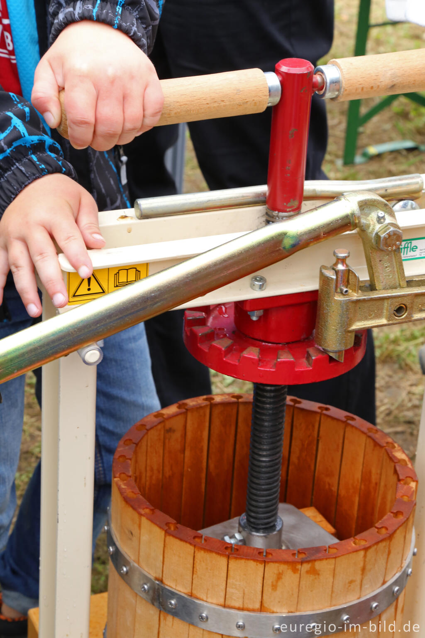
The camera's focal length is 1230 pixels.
**Not the length, the width: how wide is the red metal cylinder at 289,138? A rough figure will do.**
27 millimetres

**Not the length, the width: how wide is the wooden handle at 206,97? A rough figure will do.**
31 millimetres

**Tell me the actual length of the wooden handle at 206,97. A rough figure will do.**
152 millimetres

**depth from camera for the wooden handle at 206,97
A rough figure will do.**
892 millimetres

**From the image, estimate how long the red cast iron gear wheel at 259,354 really is. A rough figure will do.**
136 millimetres

**What's the z-distance of the metal pressing plate at 290,531 from the camera? A rough figure will do.**
1153 millimetres

**Measure longest side of the red metal cylinder at 289,138. A rough figure will do.**
123 millimetres

